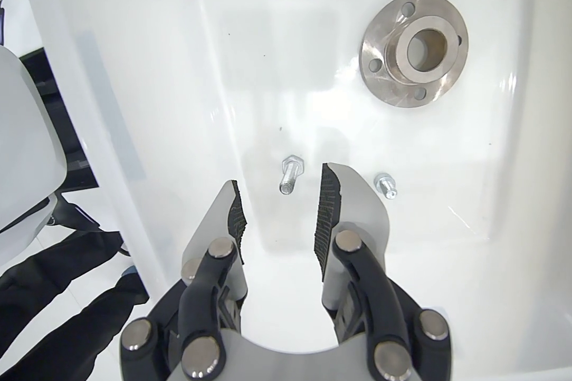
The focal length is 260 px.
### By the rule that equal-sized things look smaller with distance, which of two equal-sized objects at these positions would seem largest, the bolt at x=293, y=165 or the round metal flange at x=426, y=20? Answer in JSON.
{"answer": "the round metal flange"}

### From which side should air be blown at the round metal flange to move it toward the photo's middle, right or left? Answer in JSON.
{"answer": "right"}

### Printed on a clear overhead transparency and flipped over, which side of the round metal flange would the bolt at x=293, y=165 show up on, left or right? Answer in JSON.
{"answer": "right"}

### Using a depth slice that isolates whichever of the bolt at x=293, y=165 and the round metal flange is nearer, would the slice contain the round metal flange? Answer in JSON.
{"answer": "yes"}

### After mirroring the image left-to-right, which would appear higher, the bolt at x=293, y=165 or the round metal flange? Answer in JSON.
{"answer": "the round metal flange"}

